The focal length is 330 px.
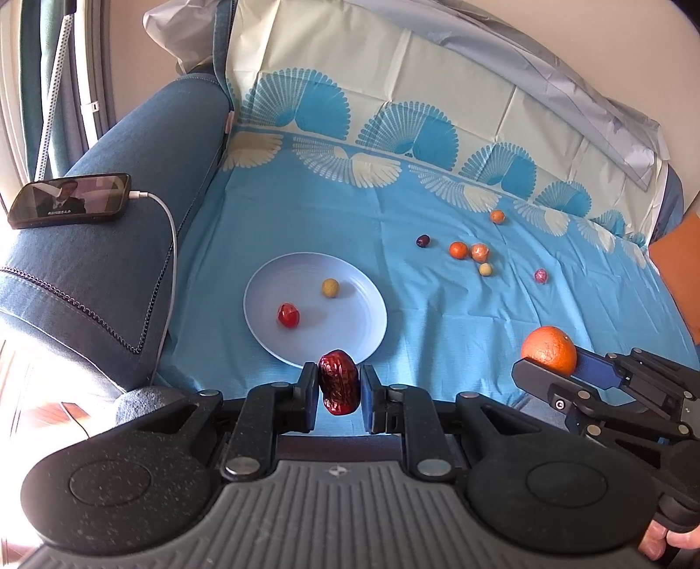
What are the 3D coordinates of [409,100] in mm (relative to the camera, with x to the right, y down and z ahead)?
(166, -467, 680)

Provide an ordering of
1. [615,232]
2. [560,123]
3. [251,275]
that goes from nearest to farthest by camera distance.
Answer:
[251,275], [560,123], [615,232]

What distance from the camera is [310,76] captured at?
0.62 meters

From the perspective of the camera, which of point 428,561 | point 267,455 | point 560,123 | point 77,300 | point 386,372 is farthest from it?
point 560,123

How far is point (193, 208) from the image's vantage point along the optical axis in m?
0.50

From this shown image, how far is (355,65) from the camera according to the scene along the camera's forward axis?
61.6 cm

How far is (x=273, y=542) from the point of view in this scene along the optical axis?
4.0 cm

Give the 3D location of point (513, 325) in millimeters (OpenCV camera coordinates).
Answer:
(318, 61, 536)

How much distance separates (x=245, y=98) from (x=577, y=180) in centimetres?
102.6

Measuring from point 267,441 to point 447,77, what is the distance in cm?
85.1

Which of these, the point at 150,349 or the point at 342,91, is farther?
the point at 342,91

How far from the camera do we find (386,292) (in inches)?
20.46

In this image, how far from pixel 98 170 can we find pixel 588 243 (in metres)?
1.24

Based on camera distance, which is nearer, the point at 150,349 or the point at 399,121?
the point at 150,349

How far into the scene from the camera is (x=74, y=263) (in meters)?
0.24

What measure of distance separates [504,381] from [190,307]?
475 millimetres

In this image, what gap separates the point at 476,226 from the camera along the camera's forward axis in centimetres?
70.5

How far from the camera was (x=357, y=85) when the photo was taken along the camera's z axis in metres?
0.65

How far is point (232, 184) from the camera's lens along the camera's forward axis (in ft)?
1.96

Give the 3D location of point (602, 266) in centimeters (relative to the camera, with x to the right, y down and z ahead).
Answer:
(82.4, -8.2, 78.0)

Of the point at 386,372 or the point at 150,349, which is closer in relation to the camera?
the point at 150,349

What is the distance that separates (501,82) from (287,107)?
1.823 feet

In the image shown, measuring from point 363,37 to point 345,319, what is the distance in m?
0.63
